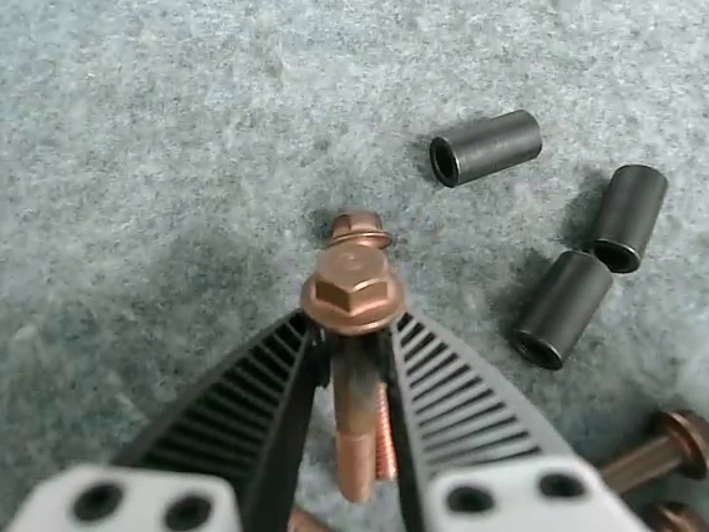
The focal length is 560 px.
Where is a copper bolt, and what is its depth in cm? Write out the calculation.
Pixel: (682, 444)
Edges: (651, 420), (662, 476)
Size in the image = √((662 − 651)² + (476 − 420)²) = 57 px
Real size ≈ 1.6 cm
Depth = focal length × real size ÷ size in the image = 560 × 1.6 ÷ 57 = 15.7 cm
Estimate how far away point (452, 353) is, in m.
0.101
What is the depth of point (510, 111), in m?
0.203
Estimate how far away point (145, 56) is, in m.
0.189
